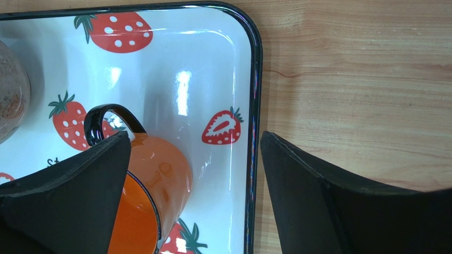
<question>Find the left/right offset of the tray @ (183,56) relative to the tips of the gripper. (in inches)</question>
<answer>Left: 0.4 inches</answer>
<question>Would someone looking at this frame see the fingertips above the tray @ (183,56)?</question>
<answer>No</answer>
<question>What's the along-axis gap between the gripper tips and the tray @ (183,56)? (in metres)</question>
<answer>0.103 metres</answer>
